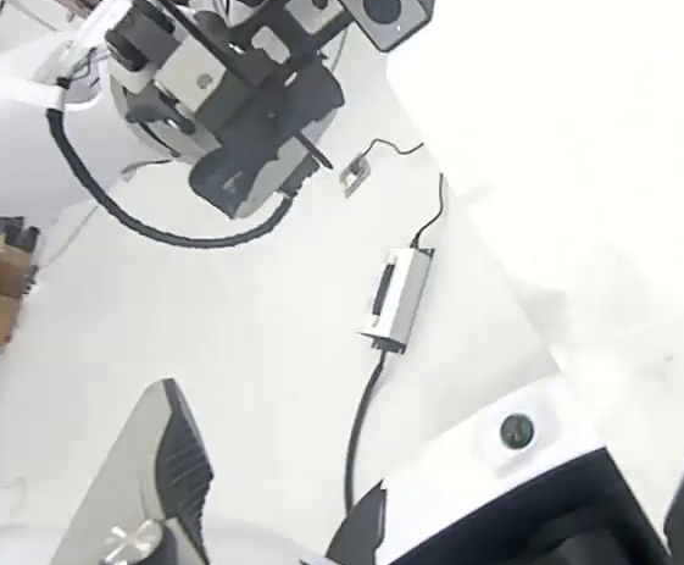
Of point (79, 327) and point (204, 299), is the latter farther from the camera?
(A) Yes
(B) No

(B) No

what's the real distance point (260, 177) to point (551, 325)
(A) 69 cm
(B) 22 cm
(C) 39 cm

(B) 22 cm

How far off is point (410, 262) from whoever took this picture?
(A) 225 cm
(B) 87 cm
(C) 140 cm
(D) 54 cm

(C) 140 cm

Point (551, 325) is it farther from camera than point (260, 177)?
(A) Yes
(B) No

(A) Yes

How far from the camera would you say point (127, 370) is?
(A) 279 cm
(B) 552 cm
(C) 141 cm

(A) 279 cm

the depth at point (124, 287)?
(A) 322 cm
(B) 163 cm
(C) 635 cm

(A) 322 cm

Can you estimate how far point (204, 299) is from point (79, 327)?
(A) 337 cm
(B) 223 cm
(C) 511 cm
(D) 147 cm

(D) 147 cm

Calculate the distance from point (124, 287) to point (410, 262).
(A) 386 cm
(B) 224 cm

(B) 224 cm

